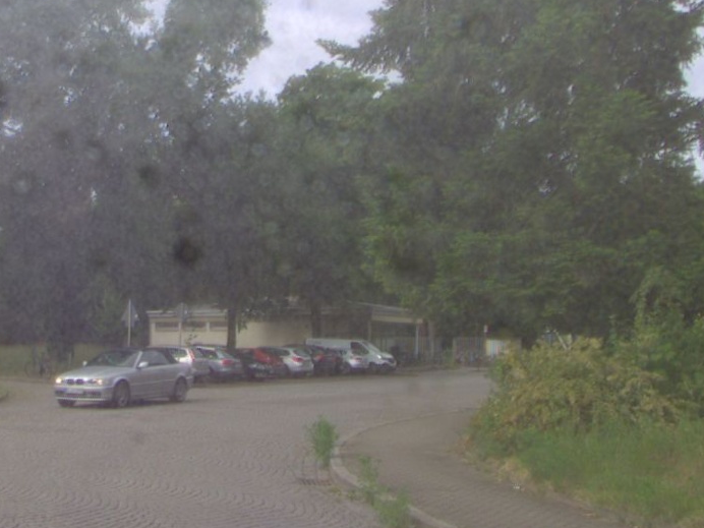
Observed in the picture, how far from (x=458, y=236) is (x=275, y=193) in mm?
37961

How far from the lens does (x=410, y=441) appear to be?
16429mm

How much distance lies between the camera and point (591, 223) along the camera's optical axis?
18.7 m

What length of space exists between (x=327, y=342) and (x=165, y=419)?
130 ft

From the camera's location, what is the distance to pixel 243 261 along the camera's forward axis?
169ft

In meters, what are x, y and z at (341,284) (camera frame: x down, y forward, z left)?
(1.30, 67.87, 0.89)

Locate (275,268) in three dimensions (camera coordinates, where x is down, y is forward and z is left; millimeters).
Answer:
(175, 52537, 4009)

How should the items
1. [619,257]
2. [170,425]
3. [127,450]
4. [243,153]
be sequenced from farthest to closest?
[243,153] → [170,425] → [619,257] → [127,450]

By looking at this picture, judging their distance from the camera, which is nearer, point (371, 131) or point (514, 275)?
point (514, 275)

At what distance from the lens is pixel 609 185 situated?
15.4 m

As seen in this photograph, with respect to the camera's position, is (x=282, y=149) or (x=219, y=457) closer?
(x=219, y=457)

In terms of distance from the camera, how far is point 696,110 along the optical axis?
2042 cm

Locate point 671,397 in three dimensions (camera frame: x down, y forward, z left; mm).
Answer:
(1603, 13473, -3781)

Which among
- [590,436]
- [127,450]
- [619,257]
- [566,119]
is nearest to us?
[590,436]

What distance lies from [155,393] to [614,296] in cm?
1073

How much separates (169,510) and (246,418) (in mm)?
11861

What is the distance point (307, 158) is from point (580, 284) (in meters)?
40.1

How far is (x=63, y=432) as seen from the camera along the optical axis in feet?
53.0

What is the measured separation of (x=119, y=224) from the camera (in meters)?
43.5

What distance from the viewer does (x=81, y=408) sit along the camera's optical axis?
72.1 ft

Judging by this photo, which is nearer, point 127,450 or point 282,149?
point 127,450

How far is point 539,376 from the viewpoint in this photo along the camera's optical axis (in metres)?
14.0

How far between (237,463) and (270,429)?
5107 mm
